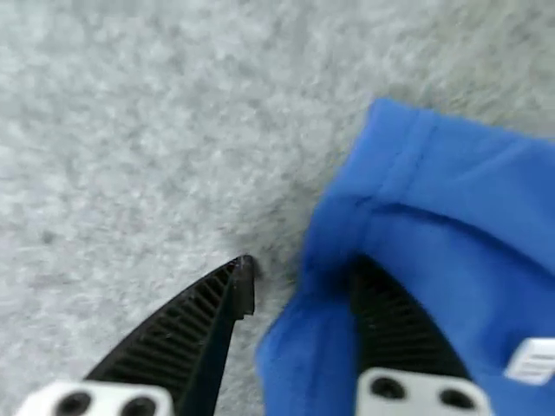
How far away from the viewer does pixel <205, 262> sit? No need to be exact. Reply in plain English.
Looking through the camera, pixel <205, 262> is about 0.12 metres away.
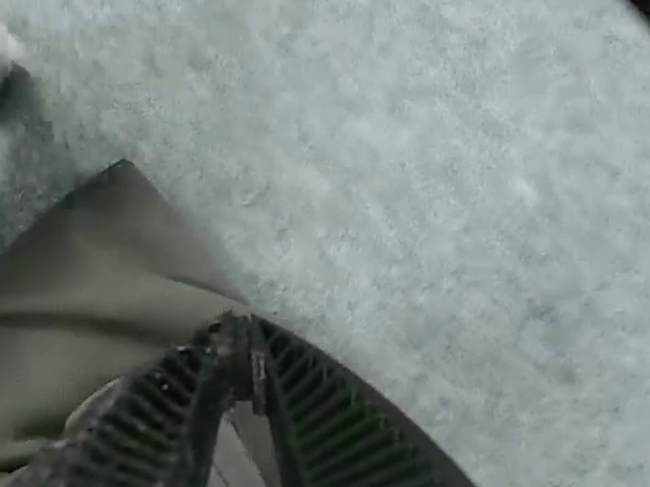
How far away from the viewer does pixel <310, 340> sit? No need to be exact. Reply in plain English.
Looking through the camera, pixel <310, 340> is about 0.25 metres away.
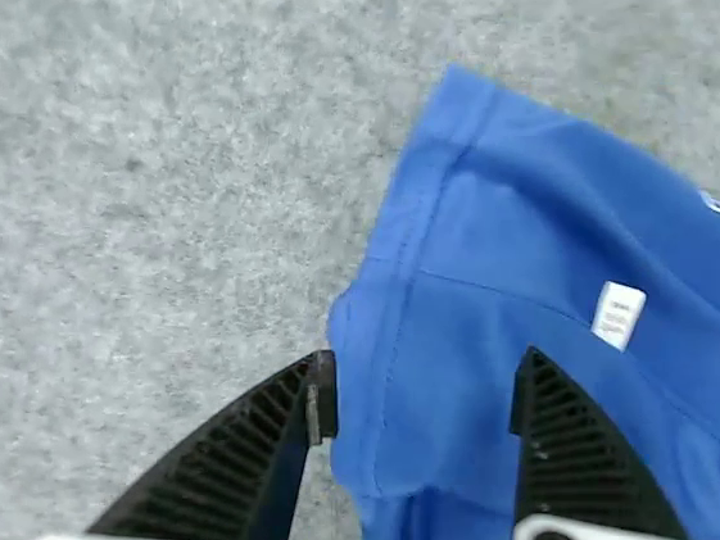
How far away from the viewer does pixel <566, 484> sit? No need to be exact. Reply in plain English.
Looking through the camera, pixel <566, 484> is about 0.09 metres away.
